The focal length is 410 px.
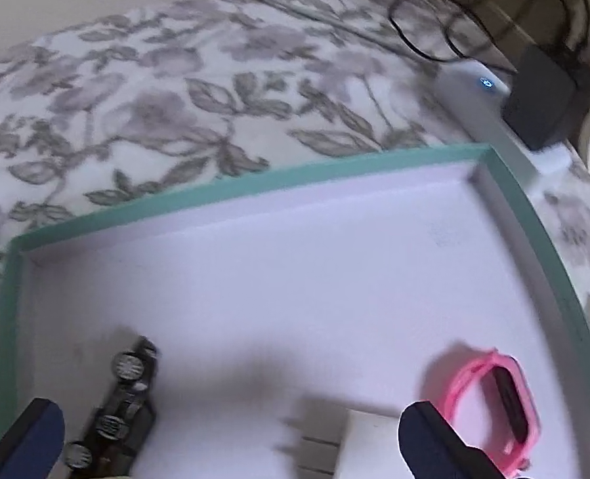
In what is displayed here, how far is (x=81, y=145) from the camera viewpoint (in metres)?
0.26

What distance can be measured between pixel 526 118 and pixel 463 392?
0.588 ft

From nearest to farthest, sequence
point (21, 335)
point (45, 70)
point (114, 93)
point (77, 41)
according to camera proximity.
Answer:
point (21, 335) < point (114, 93) < point (45, 70) < point (77, 41)

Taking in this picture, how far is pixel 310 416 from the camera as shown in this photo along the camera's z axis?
173 millimetres

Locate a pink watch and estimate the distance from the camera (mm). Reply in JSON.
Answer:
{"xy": [499, 405], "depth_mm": 176}

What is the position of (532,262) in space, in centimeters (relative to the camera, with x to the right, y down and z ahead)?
(14.3, 0.9, 21.1)

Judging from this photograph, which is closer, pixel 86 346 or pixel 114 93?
pixel 86 346

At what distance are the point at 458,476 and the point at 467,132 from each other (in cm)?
26.5

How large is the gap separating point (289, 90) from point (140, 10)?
0.773 ft

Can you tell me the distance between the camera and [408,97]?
0.30 m

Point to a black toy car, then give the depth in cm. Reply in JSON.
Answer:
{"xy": [119, 405], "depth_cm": 14.2}

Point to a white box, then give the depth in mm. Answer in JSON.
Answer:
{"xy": [476, 94], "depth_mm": 266}

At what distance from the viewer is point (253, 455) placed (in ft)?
0.53

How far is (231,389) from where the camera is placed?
177 mm

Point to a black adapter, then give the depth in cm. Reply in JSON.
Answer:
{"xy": [542, 97], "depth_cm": 20.9}

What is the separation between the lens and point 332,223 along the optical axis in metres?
0.23

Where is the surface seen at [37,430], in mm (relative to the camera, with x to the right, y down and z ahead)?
(-60, 45, 74)

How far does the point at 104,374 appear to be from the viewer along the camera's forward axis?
6.97 inches

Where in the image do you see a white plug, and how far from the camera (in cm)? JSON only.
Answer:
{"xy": [358, 468], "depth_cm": 13.6}

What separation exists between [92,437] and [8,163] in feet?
0.78

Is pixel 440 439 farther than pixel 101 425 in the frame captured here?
No

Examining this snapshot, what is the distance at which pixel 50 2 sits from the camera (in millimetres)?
353
